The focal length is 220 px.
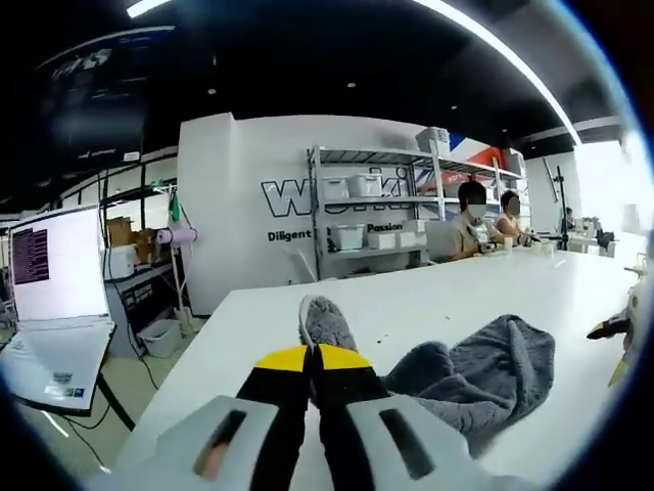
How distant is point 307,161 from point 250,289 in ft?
7.807

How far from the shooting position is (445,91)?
2143mm

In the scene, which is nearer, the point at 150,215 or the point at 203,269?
the point at 203,269

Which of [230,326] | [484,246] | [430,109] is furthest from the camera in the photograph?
[430,109]

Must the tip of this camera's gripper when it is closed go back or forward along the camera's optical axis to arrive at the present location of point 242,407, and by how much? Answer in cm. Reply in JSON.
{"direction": "back", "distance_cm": 7.1}

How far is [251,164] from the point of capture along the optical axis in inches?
107.20

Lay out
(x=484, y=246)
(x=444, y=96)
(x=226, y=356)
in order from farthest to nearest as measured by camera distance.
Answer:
(x=444, y=96) → (x=484, y=246) → (x=226, y=356)

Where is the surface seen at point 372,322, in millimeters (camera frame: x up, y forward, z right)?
(-210, 564, 141)

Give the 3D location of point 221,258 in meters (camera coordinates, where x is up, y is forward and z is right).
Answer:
(-0.142, 2.537, -1.279)

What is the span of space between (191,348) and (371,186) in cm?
230.0

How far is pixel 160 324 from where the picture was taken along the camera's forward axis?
5.314ft

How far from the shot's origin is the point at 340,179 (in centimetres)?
239.6

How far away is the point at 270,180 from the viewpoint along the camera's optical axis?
2800 millimetres

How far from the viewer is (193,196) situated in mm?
2413

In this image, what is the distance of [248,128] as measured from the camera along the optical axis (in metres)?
2.655

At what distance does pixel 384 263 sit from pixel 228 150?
8.711ft

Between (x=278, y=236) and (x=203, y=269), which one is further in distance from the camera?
(x=278, y=236)

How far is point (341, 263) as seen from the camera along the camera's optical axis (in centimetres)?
283.9

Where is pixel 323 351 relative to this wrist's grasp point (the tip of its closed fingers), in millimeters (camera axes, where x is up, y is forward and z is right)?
(-1, -26, 3)

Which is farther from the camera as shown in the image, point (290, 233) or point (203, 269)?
point (290, 233)

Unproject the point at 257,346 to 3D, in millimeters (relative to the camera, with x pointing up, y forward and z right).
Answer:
(-244, 475, -160)

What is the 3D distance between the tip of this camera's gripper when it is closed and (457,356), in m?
0.377

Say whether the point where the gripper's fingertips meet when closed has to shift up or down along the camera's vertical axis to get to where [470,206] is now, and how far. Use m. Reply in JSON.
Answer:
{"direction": "up", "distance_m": 0.403}

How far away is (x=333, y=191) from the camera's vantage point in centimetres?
241.4

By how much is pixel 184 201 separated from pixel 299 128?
191.1 centimetres

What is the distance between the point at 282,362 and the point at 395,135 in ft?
12.310

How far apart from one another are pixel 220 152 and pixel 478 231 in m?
3.021
